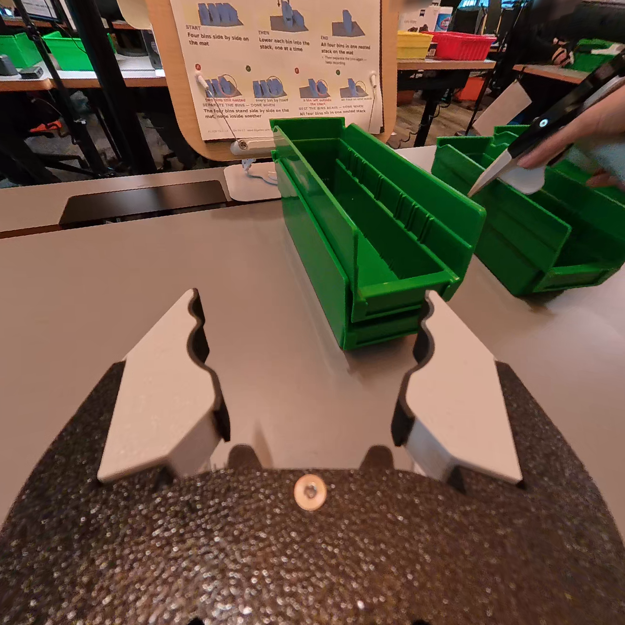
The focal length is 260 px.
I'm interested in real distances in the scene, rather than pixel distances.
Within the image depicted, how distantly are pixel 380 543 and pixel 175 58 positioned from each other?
48.7cm

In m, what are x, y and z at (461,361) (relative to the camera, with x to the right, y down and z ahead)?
(0.048, 0.016, 0.085)

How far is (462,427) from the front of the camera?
66 mm

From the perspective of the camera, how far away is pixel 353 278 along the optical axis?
0.19m

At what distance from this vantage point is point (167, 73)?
328 mm

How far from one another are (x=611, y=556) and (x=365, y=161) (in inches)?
13.86

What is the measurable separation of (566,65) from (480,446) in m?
4.08

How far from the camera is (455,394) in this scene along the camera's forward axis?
2.92 inches

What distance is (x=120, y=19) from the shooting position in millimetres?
1406

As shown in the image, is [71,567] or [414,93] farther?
[414,93]

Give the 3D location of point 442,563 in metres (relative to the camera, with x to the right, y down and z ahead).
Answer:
(0.021, 0.040, 0.042)

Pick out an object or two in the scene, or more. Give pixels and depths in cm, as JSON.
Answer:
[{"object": "wooden board", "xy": [173, 72], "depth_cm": 32.9}]

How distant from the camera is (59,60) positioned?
1130 mm

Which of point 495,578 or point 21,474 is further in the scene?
point 21,474

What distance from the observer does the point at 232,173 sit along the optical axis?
21.29 inches

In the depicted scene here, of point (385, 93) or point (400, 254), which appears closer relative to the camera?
point (400, 254)

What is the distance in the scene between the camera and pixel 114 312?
296 millimetres

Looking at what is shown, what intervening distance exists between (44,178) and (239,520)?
8.599ft
